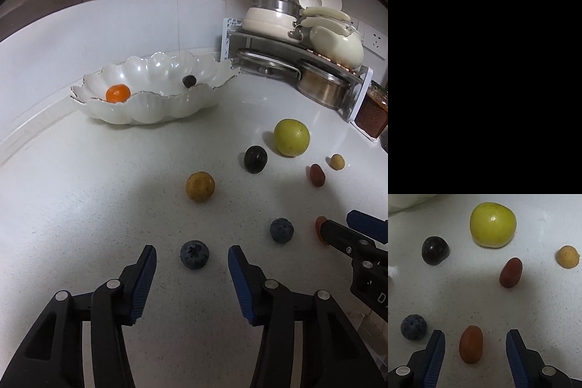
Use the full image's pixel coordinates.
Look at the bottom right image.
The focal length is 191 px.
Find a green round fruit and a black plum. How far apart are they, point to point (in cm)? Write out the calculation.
Green round fruit: at (493, 224), depth ≈ 17.5 cm
Black plum: at (435, 250), depth ≈ 18.6 cm
Difference in the image plane ≈ 6.2 cm
Depth difference = 18.6 − 17.5 = 1.1 cm
Straight-line distance = √(difference in the image plane² + depth difference²) = √(6.2² + 1.1²) = 6.3 cm
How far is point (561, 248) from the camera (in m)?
0.180
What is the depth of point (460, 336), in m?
0.153
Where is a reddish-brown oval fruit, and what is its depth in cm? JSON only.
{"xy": [470, 344], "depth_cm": 13.5}
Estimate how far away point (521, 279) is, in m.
0.180
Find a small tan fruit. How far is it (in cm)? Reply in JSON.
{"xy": [567, 256], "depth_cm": 17.1}
